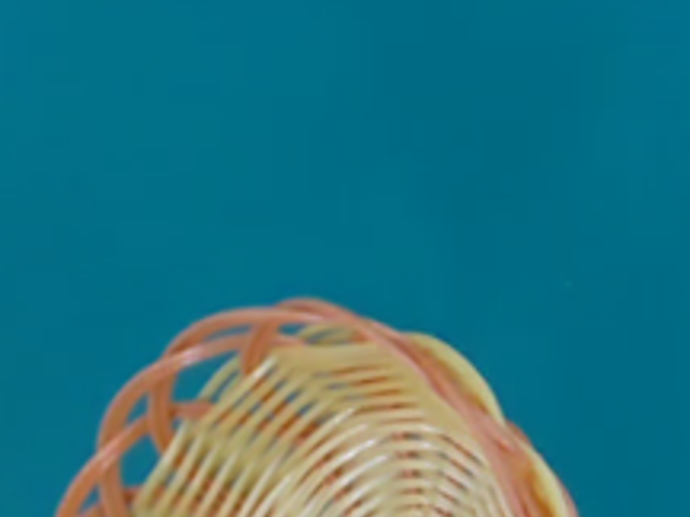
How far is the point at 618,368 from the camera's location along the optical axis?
1.618 feet

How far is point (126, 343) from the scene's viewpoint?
499 mm

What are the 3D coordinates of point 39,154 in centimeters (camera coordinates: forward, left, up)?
(49.3, 9.7, 3.4)

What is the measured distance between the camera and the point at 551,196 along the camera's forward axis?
488mm

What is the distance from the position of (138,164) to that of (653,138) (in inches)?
6.75

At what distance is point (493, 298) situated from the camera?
19.39 inches

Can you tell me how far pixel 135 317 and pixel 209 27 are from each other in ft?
0.33

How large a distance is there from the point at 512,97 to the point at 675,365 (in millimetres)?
109

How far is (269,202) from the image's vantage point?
492 mm

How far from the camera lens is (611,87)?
483 mm

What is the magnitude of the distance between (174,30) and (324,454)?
277mm

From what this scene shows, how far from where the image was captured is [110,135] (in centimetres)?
49.2

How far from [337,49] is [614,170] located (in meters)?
0.10

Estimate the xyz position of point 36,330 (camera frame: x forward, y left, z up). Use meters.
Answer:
(0.499, 0.100, -0.024)

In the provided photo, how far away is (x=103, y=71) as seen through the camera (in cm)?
49.0

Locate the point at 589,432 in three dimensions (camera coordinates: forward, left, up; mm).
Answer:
(496, -84, -61)

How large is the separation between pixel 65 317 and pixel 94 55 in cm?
8.6

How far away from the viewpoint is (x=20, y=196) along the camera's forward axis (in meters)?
0.49
